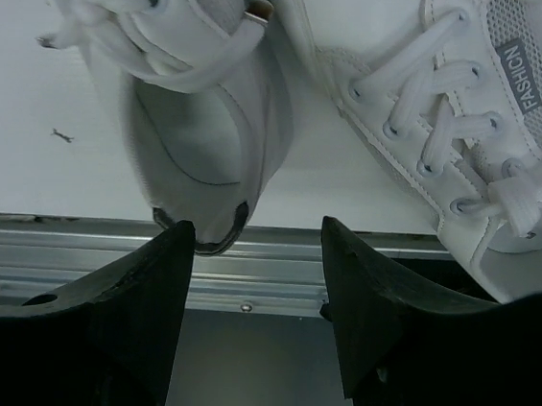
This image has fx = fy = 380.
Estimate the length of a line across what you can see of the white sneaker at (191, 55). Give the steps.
Real size ≈ 7.0 cm
Edge pixels: (108, 110), (270, 4)
Apparent size = √((270 - 108)² + (110 - 4)²) = 194 px
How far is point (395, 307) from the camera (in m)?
0.065
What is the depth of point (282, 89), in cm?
20.2
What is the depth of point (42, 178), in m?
0.260
